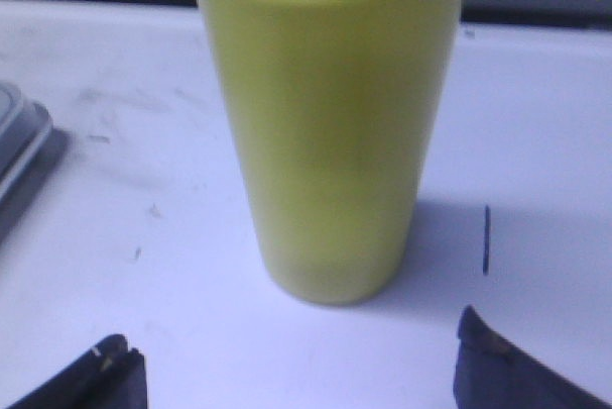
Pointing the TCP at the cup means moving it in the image up.
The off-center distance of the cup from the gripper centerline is 0.3 in to the right.
